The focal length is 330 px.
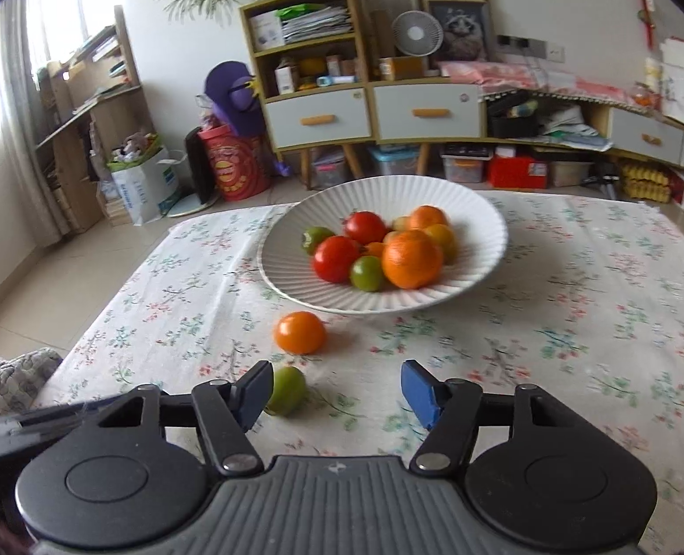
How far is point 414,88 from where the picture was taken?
947 mm

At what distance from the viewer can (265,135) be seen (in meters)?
1.354

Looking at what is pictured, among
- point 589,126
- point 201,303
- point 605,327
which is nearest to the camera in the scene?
point 605,327

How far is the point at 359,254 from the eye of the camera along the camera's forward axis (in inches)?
9.93

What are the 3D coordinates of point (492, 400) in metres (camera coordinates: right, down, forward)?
(0.044, 0.035, 0.083)

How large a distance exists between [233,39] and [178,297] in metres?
1.323

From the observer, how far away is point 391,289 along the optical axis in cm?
24.5

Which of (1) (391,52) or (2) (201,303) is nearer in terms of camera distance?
(2) (201,303)

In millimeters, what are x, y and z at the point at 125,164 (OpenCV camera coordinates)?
(-1004, -539, 1219)

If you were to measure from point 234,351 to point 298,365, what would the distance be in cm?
5.9

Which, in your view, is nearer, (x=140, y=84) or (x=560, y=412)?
(x=560, y=412)

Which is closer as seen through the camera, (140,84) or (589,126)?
(589,126)

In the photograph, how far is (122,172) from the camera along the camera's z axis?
123.4 cm

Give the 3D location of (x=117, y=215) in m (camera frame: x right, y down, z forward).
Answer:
(-1.242, -0.357, 1.482)

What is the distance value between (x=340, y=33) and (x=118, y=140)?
1.239 m

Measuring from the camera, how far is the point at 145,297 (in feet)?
1.093

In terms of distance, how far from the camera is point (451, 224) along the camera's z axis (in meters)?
0.293

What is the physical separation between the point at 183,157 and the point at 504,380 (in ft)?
5.289

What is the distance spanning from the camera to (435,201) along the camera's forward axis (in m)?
0.318

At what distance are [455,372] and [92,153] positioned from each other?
1.823 m

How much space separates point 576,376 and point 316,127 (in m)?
1.136

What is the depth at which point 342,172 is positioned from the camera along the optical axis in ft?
4.097

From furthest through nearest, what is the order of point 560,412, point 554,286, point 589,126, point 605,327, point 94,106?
point 94,106
point 589,126
point 554,286
point 605,327
point 560,412
